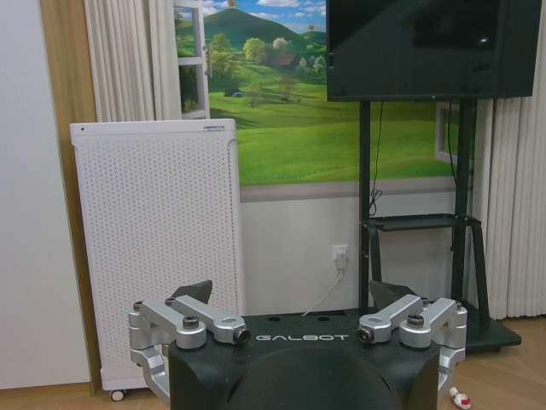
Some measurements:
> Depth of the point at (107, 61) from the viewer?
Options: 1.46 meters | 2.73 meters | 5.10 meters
1.46 meters
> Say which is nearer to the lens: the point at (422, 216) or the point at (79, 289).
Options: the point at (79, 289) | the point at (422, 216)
the point at (79, 289)
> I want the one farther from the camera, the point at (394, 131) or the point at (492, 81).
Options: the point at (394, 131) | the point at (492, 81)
the point at (394, 131)
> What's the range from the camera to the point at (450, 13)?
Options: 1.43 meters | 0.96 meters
1.43 meters
